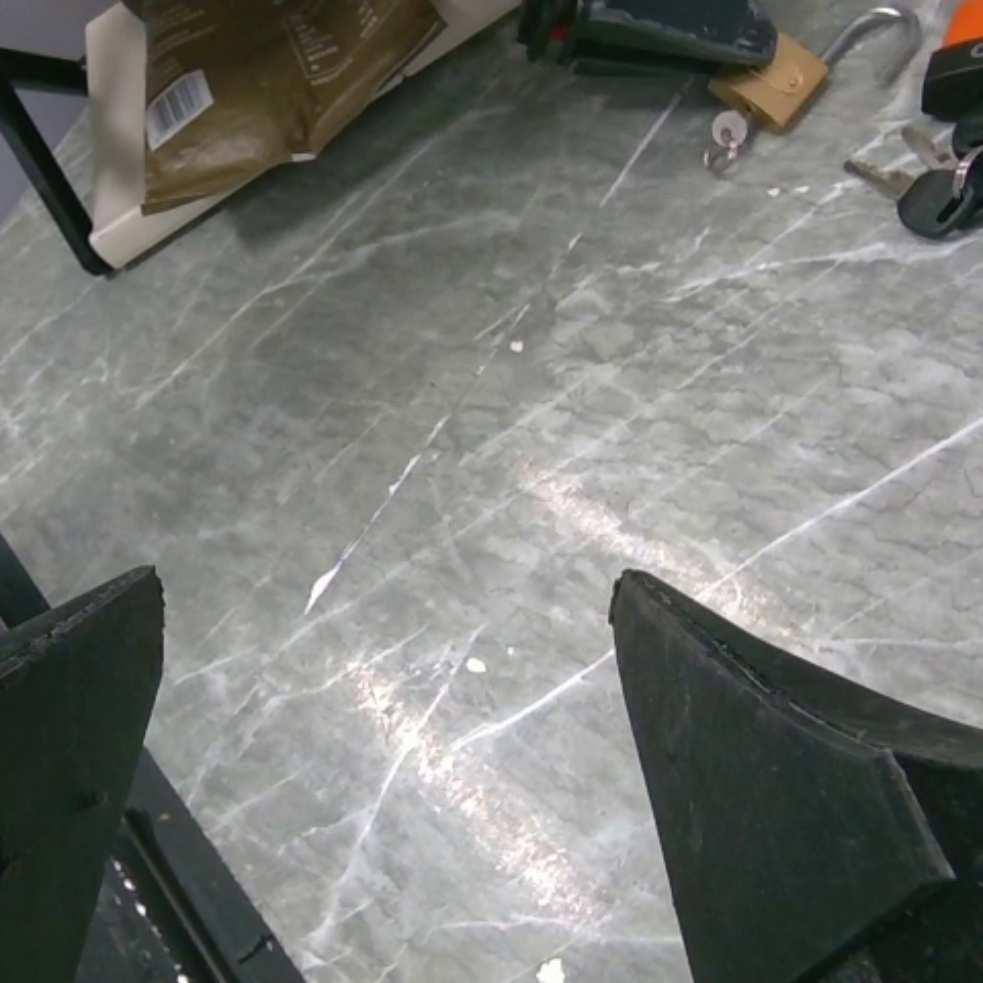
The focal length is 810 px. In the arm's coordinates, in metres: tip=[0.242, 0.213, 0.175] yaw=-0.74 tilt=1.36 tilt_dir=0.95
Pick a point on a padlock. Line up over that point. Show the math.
Padlock: at (773, 93)
Where the gripper would land: (642, 724)
Offset right in the image ≈ 0.090 m
Offset up in the image ≈ 0.245 m
Image right, in the arm's axes = (cos(yaw), sin(yaw)) = (cos(-0.74), sin(-0.74)) = (0.738, -0.674)
Image up, in the arm's axes = (-sin(yaw), cos(yaw)) = (0.674, 0.738)
Move = offset right * image right + offset up * image up = 0.090 * (0.738, -0.674) + 0.245 * (0.674, 0.738) = (0.232, 0.120) m
New position = tip + move = (0.242, 0.213) + (0.232, 0.120) = (0.474, 0.333) m
Length of the move = sqrt(0.232^2 + 0.120^2) = 0.261 m
Lined up before the move (within 0.02 m)? 0.261 >= 0.02, so no
